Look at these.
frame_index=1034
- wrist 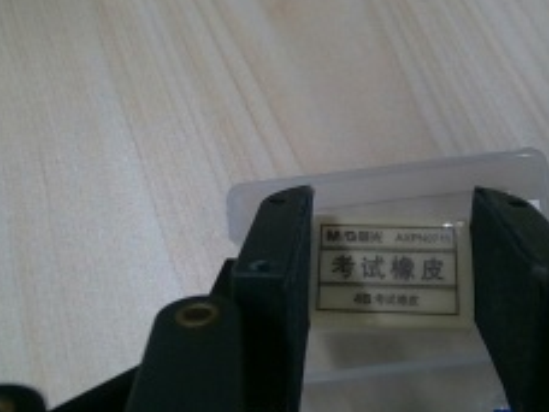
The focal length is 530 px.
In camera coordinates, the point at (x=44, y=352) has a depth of five inches.
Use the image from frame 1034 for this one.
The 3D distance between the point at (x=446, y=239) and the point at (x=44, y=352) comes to four inches.
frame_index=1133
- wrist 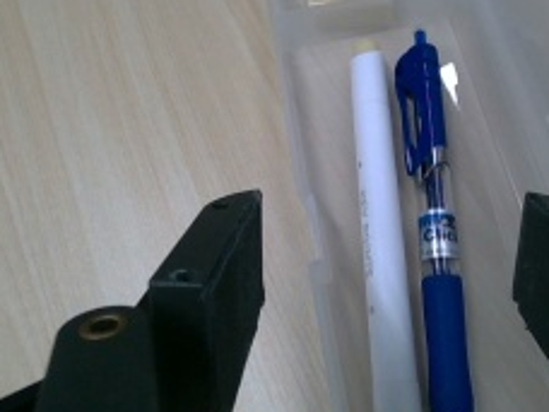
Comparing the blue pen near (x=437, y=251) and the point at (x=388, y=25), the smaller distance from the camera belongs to the blue pen near (x=437, y=251).
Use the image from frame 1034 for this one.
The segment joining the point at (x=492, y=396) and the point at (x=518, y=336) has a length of two inches.
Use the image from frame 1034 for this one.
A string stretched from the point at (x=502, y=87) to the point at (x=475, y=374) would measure three inches.
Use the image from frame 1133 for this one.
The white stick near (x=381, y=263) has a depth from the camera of six inches.
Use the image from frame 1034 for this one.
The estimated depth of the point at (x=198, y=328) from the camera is three inches.
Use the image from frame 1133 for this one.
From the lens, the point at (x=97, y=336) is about three inches away.
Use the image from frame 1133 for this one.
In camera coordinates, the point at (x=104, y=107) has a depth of eight inches.
